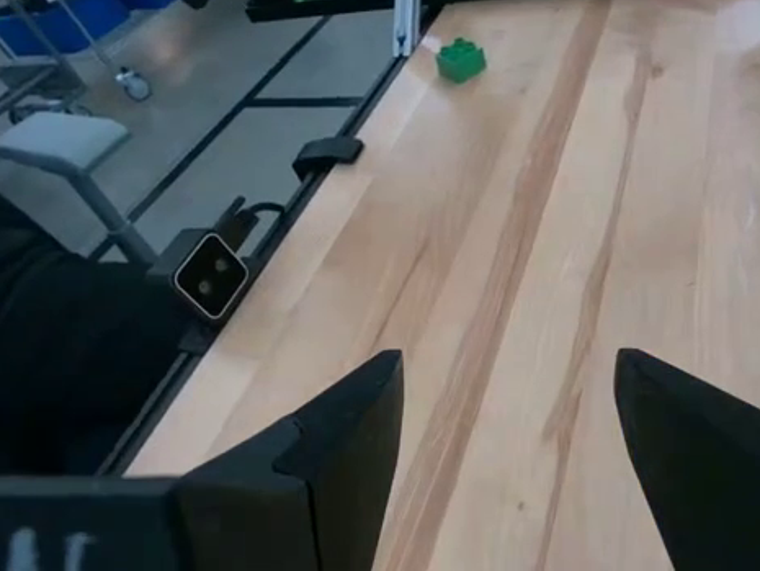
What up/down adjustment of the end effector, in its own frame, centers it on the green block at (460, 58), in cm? 7.5 cm up.
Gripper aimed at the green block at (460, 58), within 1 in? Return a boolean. False
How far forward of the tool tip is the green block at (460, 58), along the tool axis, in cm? About 40.3 cm.
